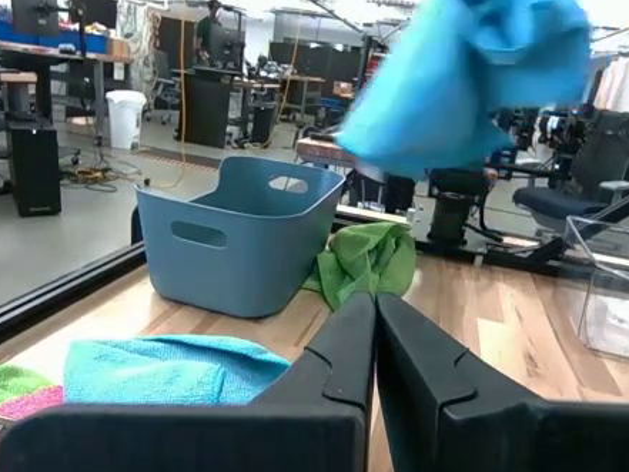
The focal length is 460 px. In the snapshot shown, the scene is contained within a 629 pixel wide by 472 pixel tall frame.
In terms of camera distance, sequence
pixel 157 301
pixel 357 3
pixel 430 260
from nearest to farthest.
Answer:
pixel 157 301
pixel 430 260
pixel 357 3

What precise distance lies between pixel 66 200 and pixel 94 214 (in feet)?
1.279

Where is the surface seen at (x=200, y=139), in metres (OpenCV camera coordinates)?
(-1.410, -1.202, 5.793)

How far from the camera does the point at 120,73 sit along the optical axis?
5.494 m

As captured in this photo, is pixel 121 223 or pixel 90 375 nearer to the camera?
pixel 90 375

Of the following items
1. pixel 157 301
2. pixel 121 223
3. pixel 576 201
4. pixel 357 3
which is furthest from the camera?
pixel 357 3

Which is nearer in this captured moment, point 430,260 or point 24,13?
point 430,260

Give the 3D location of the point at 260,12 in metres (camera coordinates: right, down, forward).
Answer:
(-0.600, -2.489, 5.143)

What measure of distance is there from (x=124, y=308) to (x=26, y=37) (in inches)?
169.49

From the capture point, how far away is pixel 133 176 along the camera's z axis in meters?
4.347

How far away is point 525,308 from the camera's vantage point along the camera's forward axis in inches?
23.01

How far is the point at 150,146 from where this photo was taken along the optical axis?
5.588 meters

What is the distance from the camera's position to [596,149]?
2.964 metres

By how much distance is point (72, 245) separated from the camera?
277.5 cm

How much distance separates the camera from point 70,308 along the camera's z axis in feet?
1.539

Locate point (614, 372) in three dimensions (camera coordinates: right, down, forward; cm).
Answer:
(30.9, 14.2, 46.0)

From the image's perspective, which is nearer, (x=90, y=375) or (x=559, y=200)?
(x=90, y=375)

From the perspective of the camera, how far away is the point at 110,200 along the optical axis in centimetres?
366.5

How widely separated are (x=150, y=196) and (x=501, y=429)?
45.5cm

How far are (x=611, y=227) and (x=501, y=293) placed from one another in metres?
0.194

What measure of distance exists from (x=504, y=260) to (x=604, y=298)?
0.250 m

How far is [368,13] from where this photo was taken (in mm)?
4808

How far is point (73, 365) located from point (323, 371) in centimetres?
21.4
